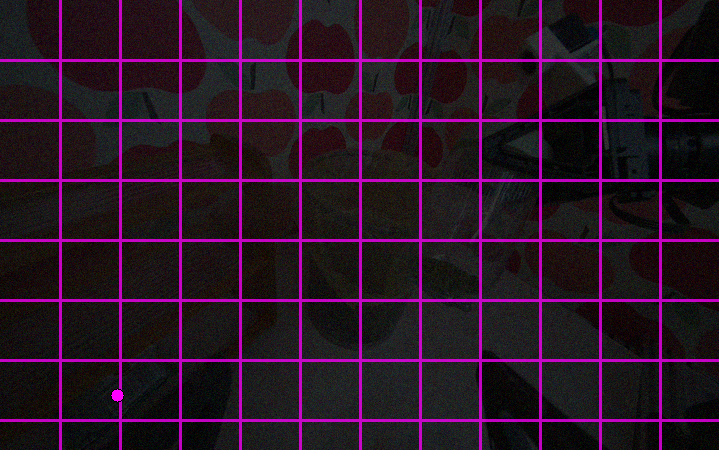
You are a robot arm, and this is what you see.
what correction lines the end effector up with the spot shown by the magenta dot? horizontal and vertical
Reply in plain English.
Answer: Move the gripper 11.7in left and 9.3in down.
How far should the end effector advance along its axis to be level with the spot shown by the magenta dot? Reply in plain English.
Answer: About 5.0in along the axis.
